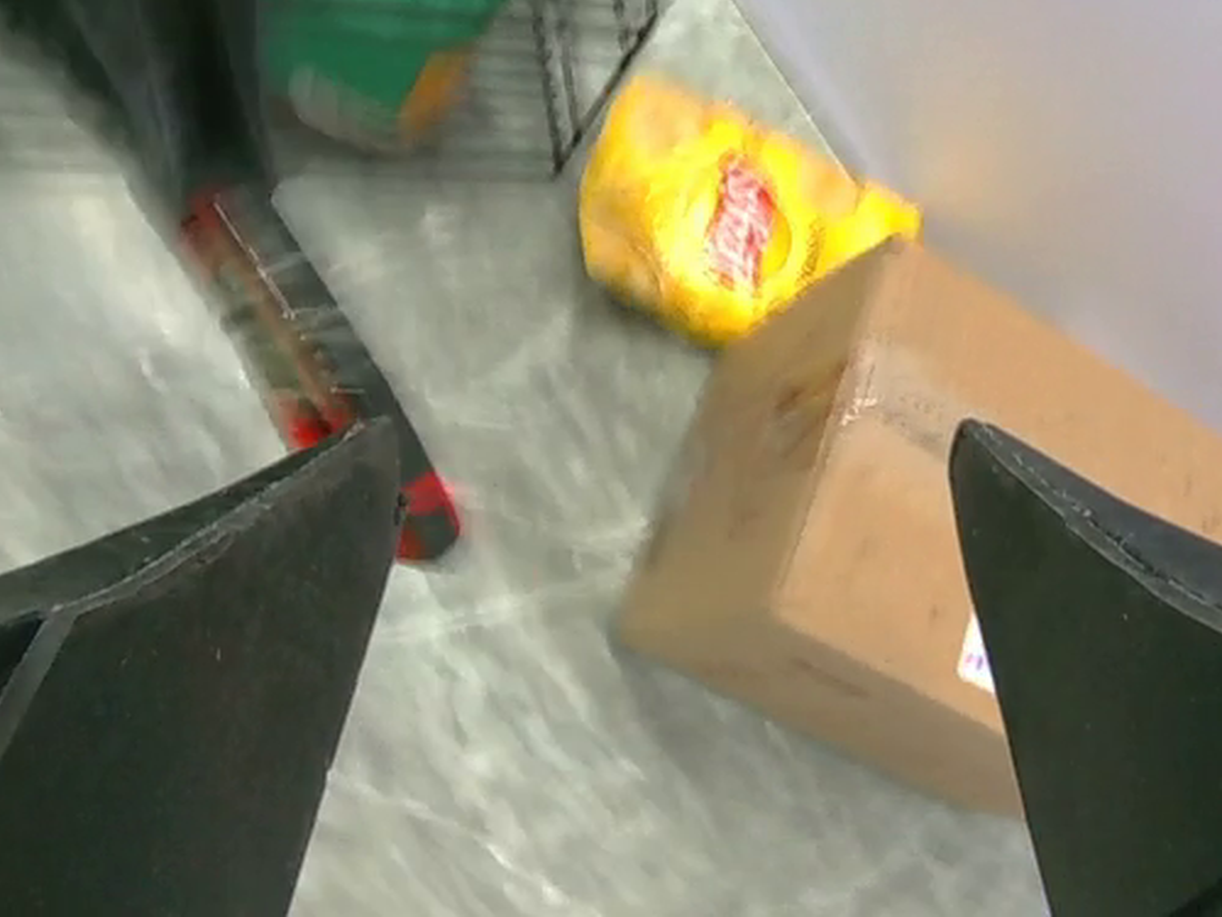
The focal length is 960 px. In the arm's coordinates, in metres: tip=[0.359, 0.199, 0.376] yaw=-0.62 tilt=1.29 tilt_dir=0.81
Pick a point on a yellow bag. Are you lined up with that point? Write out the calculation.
Yellow bag: pixel (714, 218)
Spot straight below the gripper: (372, 617)
Error right in the picture ≈ 0.165 m
Error up in the picture ≈ 0.235 m
Picture right, in the arm's axes = (cos(yaw), sin(yaw)) = (cos(-0.62), sin(-0.62)) = (0.814, -0.581)
Picture up, in the arm's axes = (-sin(yaw), cos(yaw)) = (0.581, 0.814)
Move = error right × picture right + error up × picture up = 0.165 × (0.814, -0.581) + 0.235 × (0.581, 0.814) = (0.271, 0.095) m
Goal = tip + move = (0.359, 0.199) + (0.271, 0.095) = (0.630, 0.294) m
Length of the move = √(0.271² + 0.095²) = 0.287 m
Lined up (within 0.02 m)? 0.287 ≥ 0.02, so no
